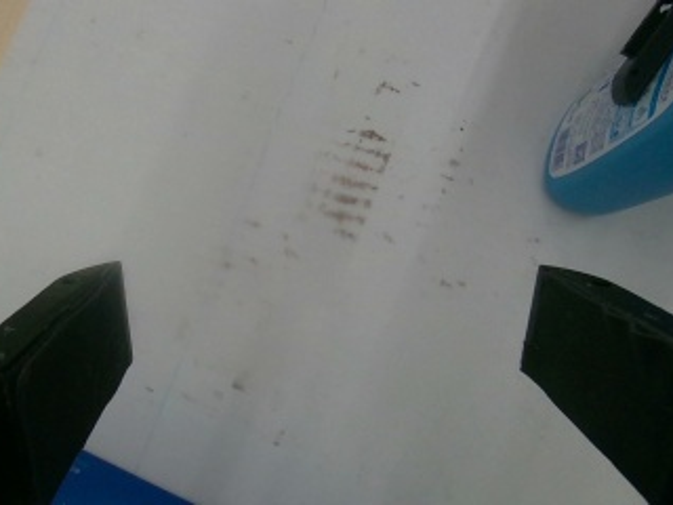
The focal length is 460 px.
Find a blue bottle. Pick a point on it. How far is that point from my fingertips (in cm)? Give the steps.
Where the fingertips would meet: pixel (318, 283), depth ≈ 11.4 cm
Blue bottle: pixel (638, 148), depth ≈ 19.6 cm
Ahead = object depth - fingertip depth = 19.6 - 11.4 = 8.2 cm
Right of the fingertips ≈ 14.6 cm
Down from the fingertips ≈ -5.3 cm
Straight-line distance = √(ahead² + right² + down²) = √(8.2² + 14.6² + (-5.3)²) = 17.6 cm
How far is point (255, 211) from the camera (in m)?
0.29
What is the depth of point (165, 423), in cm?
28.1
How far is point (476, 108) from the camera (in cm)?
28.4
